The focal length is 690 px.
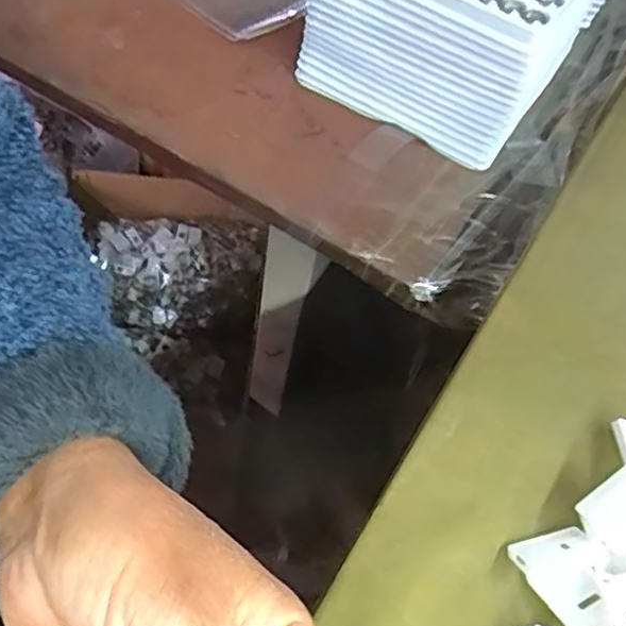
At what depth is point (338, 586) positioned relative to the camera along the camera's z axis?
23.9 cm

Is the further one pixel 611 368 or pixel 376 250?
pixel 376 250

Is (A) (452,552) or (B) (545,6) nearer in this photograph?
(A) (452,552)

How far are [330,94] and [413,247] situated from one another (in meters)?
0.118

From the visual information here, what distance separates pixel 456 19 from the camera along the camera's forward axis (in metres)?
0.342

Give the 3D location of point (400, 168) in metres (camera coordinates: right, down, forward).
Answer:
(0.048, -0.080, 0.394)

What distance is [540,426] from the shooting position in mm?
278

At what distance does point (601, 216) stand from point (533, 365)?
94 mm

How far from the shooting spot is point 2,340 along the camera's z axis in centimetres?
23.8

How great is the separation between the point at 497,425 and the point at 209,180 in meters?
0.209

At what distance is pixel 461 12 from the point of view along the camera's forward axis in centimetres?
33.8

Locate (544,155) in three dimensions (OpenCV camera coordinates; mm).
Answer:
(124, -85, 390)

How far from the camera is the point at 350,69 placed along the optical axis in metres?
0.403

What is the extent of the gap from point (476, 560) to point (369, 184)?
0.697 ft

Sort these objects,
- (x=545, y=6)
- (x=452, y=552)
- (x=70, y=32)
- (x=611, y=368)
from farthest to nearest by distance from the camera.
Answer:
(x=70, y=32) → (x=545, y=6) → (x=611, y=368) → (x=452, y=552)

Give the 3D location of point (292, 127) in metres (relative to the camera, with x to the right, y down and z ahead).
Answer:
(-0.012, -0.108, 0.407)

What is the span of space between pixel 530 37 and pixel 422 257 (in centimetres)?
11.1

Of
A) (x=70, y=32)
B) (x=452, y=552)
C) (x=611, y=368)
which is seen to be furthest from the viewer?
(x=70, y=32)

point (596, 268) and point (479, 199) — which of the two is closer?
point (596, 268)

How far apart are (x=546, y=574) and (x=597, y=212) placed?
0.586 feet

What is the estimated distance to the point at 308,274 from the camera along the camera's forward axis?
513 mm

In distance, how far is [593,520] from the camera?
0.245m

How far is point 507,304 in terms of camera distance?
0.307 meters
